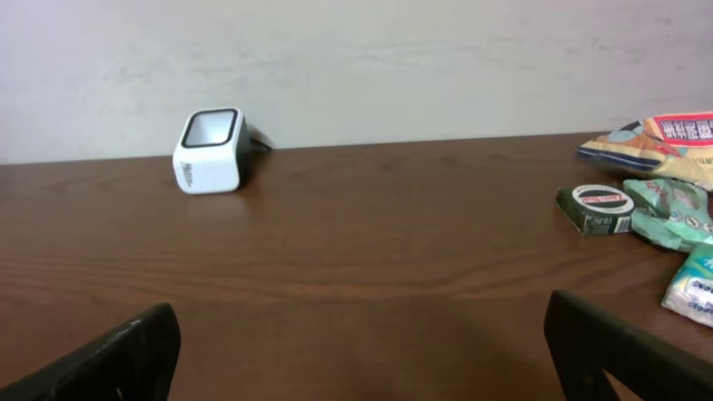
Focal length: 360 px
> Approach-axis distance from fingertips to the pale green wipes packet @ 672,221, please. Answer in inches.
9.0 inches
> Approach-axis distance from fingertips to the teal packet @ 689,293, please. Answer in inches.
6.0 inches
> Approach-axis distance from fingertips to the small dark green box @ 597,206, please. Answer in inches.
10.5 inches
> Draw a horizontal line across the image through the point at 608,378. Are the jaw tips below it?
No
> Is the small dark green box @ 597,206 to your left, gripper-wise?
No
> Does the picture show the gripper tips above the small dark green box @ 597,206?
No
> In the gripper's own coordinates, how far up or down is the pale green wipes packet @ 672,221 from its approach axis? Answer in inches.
Down: 3.5 inches
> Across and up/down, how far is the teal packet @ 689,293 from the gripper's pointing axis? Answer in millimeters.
Right: 258 millimeters / down: 110 millimeters
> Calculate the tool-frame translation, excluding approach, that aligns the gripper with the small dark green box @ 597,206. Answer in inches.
Right: 10.0 inches / down: 3.6 inches
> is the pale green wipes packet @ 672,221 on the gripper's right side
Yes
